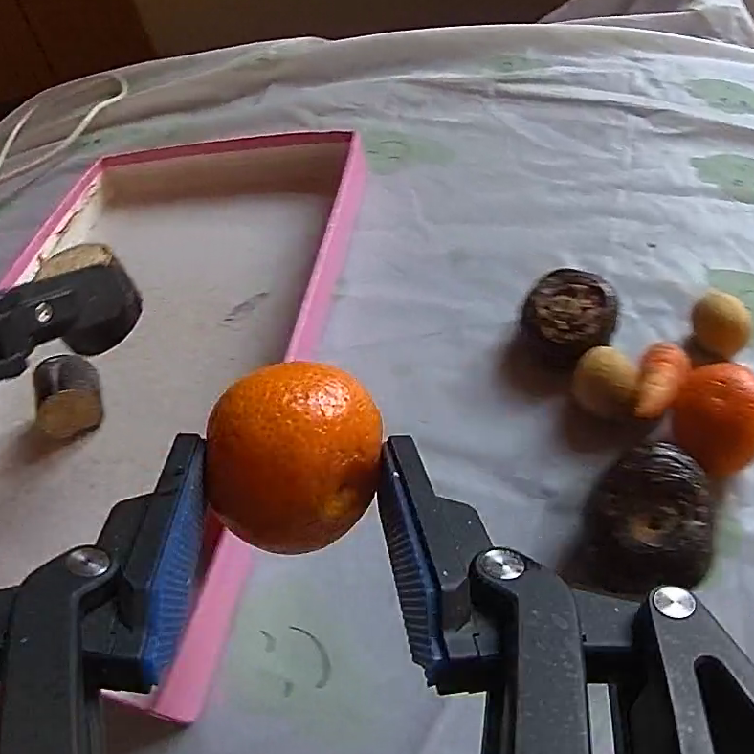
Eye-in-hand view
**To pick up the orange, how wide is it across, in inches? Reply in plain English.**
Something like 1.4 inches.

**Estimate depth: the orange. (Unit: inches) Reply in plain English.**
Depth: 4.3 inches.

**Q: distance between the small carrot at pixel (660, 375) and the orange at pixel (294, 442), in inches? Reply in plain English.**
My estimate is 5.7 inches.

